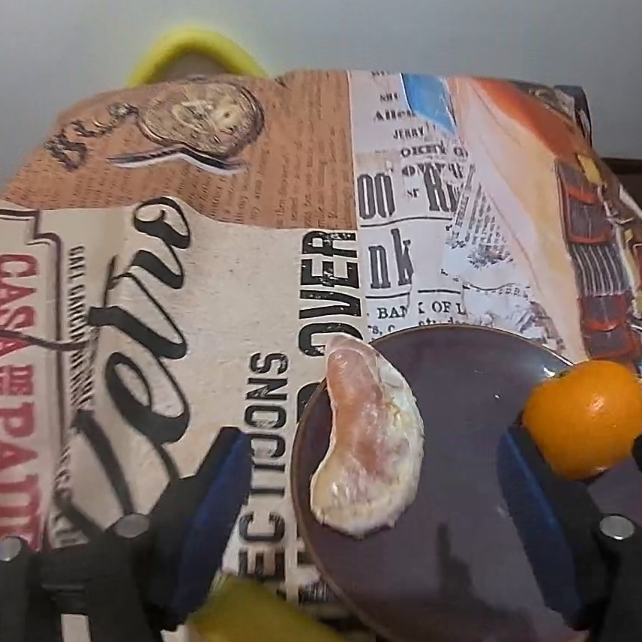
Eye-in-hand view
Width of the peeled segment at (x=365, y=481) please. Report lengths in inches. 1.7 in
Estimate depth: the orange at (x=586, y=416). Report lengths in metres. 0.195 m
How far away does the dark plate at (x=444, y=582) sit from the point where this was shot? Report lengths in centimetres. 18.6 cm
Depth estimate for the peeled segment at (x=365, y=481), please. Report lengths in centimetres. 19.4 cm
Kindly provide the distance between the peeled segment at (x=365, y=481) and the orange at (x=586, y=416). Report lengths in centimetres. 10.5 cm
